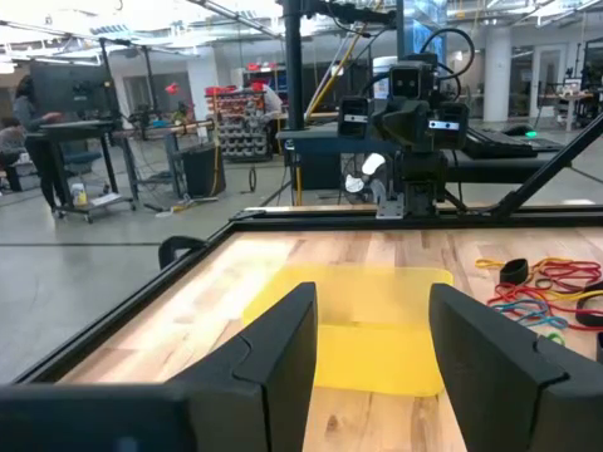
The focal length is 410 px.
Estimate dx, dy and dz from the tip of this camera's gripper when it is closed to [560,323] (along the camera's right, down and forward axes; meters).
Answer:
(0.233, 0.075, 0.265)

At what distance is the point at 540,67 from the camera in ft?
11.529

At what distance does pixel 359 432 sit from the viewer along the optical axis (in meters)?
0.292

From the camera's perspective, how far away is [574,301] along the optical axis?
1.350ft

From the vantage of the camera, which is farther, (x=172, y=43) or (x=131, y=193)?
(x=172, y=43)

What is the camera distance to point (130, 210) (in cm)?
337.2

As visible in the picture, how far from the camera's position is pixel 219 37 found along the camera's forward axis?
4257 mm

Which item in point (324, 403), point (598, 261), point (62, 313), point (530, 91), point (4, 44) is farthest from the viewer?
point (4, 44)

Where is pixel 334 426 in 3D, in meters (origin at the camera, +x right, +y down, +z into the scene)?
(0.025, 0.148, 0.298)

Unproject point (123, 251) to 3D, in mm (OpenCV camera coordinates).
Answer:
(-1096, 161, 2620)

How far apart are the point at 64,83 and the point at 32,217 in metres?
1.194

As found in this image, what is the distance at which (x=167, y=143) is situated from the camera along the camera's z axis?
151.71 inches

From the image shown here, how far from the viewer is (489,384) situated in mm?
70

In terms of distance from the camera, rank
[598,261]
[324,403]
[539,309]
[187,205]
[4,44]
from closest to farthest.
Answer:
[324,403]
[539,309]
[598,261]
[187,205]
[4,44]

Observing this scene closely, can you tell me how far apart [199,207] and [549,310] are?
3.047 m

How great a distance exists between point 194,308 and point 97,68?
4168mm

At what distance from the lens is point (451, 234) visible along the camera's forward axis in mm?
621

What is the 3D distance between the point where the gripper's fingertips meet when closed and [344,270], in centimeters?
32.2

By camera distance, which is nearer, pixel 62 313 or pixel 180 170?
pixel 62 313

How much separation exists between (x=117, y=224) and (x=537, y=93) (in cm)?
372.9

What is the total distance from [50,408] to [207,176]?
3.774 m

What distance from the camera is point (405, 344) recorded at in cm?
31.8

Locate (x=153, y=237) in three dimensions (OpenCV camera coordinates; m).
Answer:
(-0.973, 0.080, 2.792)

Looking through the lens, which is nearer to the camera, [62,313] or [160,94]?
[62,313]

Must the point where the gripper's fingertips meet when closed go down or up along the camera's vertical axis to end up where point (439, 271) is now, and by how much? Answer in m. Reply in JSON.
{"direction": "down", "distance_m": 0.026}

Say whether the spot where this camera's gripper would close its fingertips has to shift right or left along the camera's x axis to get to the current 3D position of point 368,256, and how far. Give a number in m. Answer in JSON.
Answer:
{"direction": "right", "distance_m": 0.076}

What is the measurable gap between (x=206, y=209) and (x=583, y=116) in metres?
3.381
